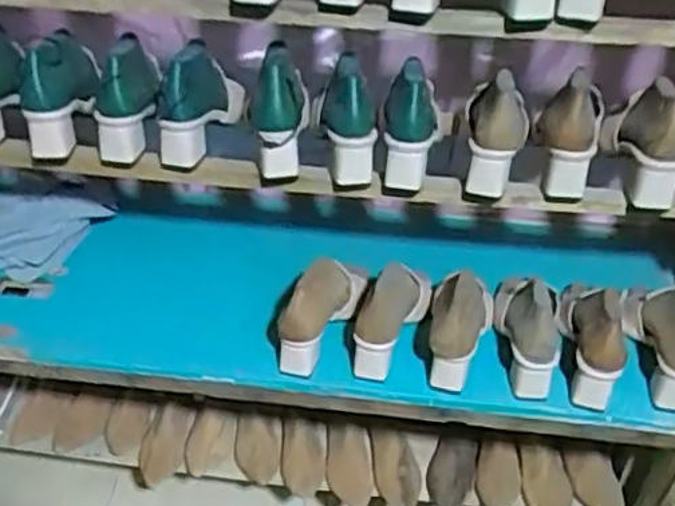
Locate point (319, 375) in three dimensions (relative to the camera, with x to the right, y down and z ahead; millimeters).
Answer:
(-26, 170, 1072)

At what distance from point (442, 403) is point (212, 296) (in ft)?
1.308

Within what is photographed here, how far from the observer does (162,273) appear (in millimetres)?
1292

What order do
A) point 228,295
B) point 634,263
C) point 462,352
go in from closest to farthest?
1. point 462,352
2. point 228,295
3. point 634,263

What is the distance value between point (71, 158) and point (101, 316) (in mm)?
251

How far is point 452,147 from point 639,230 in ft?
1.674

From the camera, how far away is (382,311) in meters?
1.089

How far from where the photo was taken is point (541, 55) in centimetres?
123.6

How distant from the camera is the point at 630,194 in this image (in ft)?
3.232

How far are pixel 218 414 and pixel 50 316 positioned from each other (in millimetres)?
406

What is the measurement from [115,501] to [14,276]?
62.1 cm

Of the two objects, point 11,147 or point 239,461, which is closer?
point 11,147

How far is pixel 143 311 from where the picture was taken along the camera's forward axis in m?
1.193

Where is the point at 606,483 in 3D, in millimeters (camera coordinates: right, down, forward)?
(483, 419, 1408)

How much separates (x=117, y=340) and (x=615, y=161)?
0.729 metres

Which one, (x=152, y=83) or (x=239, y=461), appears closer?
(x=152, y=83)

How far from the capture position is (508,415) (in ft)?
3.507

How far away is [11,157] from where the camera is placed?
1018mm

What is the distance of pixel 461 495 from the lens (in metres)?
1.381

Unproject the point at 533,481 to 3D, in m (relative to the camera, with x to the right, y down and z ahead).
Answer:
(0.347, 0.407, 1.383)

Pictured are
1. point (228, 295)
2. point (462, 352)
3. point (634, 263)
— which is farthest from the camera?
point (634, 263)

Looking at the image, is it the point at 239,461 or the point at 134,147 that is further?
the point at 239,461

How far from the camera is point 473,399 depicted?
41.45 inches
